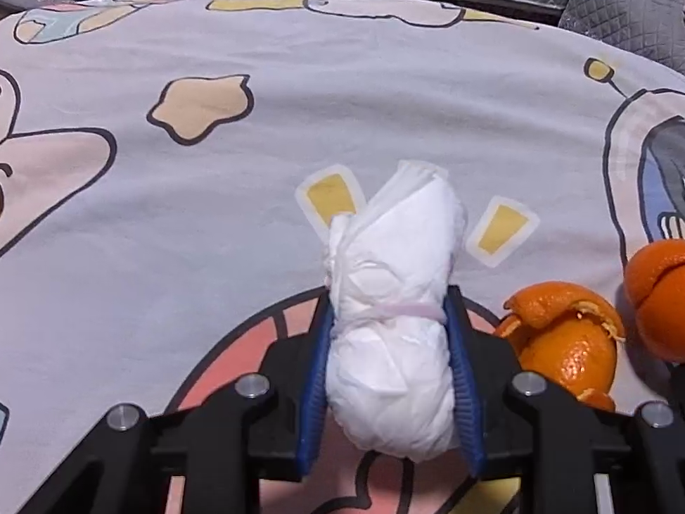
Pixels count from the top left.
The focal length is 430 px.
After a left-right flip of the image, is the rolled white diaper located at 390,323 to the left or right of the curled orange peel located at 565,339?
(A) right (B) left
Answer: A
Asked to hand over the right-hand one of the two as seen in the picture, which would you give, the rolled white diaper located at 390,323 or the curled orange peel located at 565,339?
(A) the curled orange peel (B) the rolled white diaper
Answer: A
